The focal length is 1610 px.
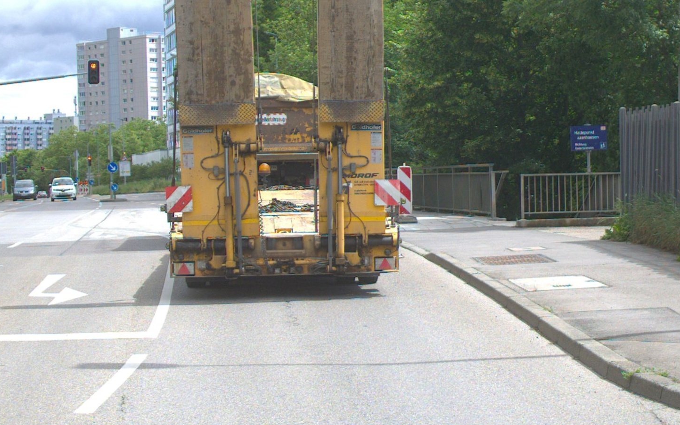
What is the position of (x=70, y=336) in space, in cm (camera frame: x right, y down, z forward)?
(-243, 111, 1463)

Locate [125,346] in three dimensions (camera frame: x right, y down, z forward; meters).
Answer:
(-1.81, 1.13, 13.69)

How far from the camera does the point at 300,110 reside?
28.4m

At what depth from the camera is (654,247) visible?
23.0 meters

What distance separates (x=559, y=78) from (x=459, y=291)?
21931mm

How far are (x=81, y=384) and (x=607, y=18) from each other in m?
23.3

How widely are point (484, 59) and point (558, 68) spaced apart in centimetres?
216

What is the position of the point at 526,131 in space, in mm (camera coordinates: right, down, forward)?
(4714, -2036, 40785)

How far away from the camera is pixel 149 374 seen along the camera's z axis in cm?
1191

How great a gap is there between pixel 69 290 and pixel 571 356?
9003 mm

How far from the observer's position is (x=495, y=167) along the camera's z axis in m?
41.1

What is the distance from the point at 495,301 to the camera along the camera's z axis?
55.9 feet

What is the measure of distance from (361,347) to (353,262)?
379 cm

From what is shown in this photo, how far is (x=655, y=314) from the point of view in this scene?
14.2 m

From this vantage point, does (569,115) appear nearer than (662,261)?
No

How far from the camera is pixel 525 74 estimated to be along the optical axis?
4106 cm

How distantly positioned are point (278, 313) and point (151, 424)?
697 centimetres

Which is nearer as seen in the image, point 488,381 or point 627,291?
point 488,381

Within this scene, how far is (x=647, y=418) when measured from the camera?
967 centimetres

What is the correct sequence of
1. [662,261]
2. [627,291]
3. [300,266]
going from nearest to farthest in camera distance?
[627,291], [300,266], [662,261]

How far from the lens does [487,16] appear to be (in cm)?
4030

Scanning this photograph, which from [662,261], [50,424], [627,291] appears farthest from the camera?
[662,261]

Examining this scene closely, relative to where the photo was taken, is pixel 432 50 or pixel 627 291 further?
pixel 432 50
